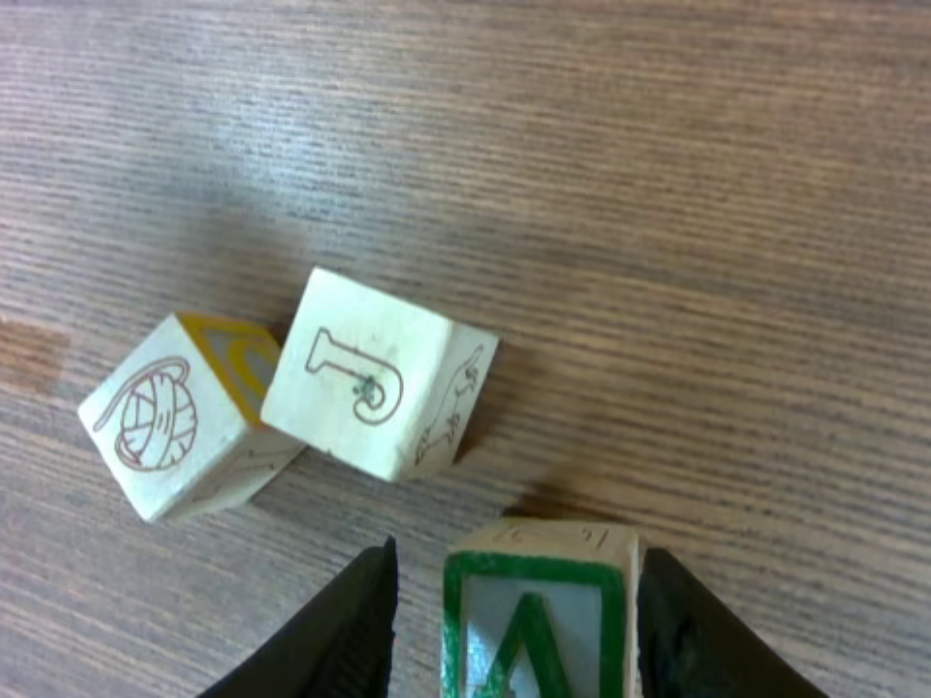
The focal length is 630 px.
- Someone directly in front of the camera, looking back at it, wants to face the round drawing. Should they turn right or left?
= right
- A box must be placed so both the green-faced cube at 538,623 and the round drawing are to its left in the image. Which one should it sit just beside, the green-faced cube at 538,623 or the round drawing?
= the green-faced cube
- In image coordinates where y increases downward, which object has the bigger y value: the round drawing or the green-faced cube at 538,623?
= the green-faced cube
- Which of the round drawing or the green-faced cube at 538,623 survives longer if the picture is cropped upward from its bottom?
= the round drawing
